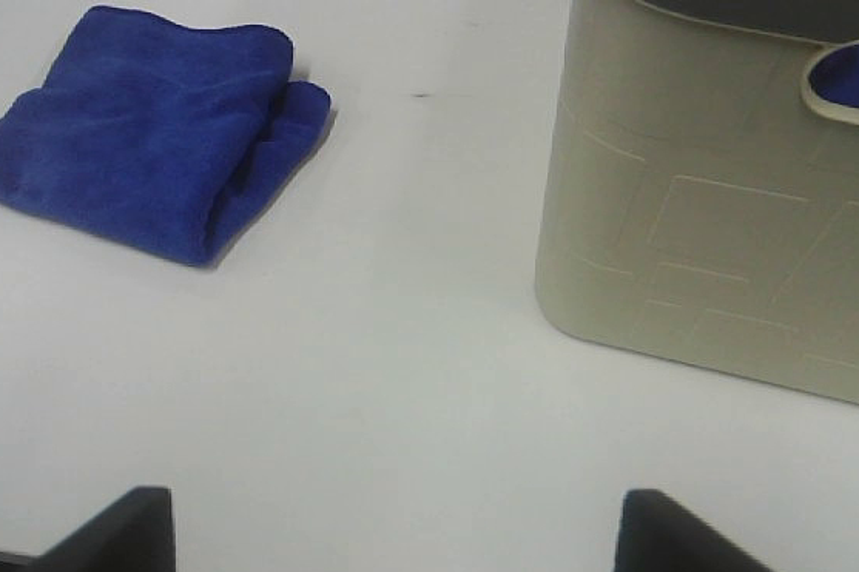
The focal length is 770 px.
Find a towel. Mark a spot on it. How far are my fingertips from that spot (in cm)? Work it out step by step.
Where the fingertips would meet: at (399, 544), depth ≈ 12.0 cm
Towel: at (162, 130), depth ≈ 44.6 cm
Ahead = object depth - fingertip depth = 44.6 - 12.0 = 32.6 cm
Right of the fingertips ≈ -13.6 cm
Down from the fingertips ≈ -15.4 cm
Total distance = √(ahead² + right² + down²) = √(32.6² + (-13.6)² + (-15.4)²) = 38.5 cm
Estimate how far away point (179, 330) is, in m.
0.391
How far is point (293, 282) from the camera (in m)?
0.408
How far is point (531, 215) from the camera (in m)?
0.437
